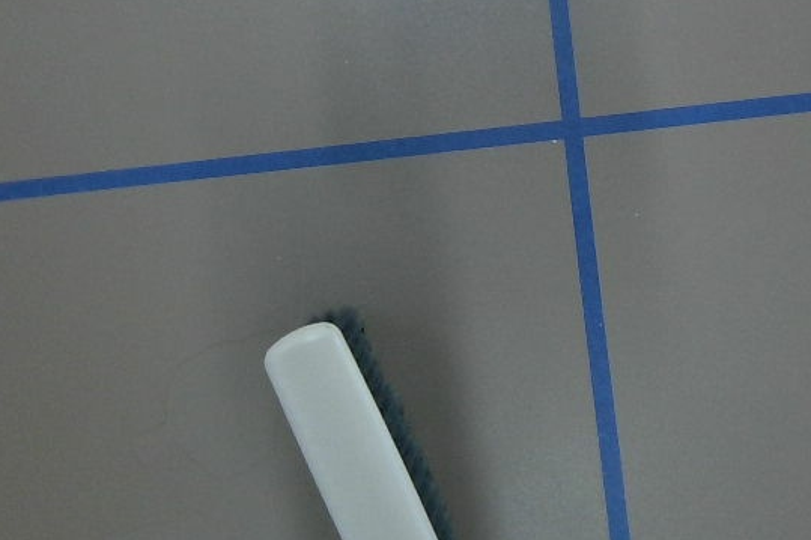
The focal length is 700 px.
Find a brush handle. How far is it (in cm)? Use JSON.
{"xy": [366, 488], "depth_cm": 30.6}
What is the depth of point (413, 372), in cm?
35.9
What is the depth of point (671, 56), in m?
0.363
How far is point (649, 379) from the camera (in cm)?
35.3
